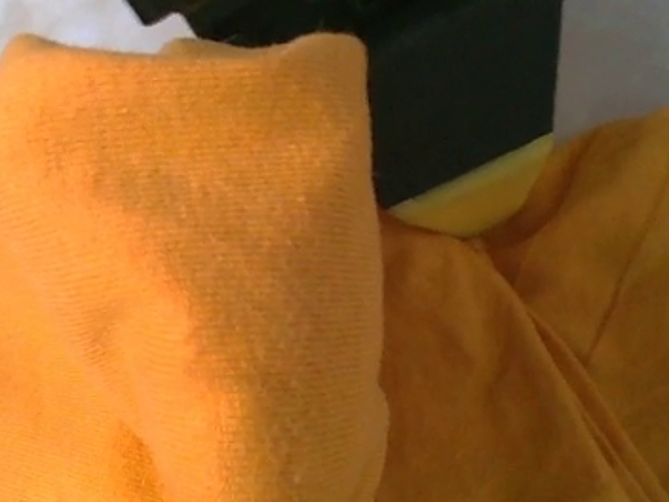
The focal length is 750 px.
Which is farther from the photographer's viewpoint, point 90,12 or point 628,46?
point 90,12

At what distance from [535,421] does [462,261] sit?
0.128 feet

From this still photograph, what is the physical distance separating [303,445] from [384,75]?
8.2 cm

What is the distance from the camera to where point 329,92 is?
6.8cm

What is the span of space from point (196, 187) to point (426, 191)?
0.09m

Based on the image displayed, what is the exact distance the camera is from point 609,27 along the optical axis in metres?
0.20

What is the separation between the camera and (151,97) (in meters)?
0.07

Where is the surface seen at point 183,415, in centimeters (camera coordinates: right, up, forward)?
(-1.3, -1.4, 6.3)

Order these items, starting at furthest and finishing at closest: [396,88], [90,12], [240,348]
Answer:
1. [90,12]
2. [396,88]
3. [240,348]

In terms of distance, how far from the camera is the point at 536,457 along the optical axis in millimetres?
170

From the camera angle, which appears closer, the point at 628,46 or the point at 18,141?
the point at 18,141

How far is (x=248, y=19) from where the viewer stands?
12.5 centimetres

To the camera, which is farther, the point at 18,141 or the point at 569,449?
the point at 569,449

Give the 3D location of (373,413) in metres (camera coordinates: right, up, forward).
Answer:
(0.004, -0.016, 0.073)

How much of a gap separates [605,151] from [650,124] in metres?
0.01

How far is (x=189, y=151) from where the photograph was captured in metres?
0.07

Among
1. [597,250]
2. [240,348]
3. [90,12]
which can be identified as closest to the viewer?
[240,348]

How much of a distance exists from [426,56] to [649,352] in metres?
0.09

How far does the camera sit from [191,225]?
0.06 meters

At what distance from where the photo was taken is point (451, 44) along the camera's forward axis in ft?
0.42

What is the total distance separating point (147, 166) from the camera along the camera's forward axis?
0.214 ft

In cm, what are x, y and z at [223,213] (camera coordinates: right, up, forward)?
(-1.0, 0.3, 6.5)
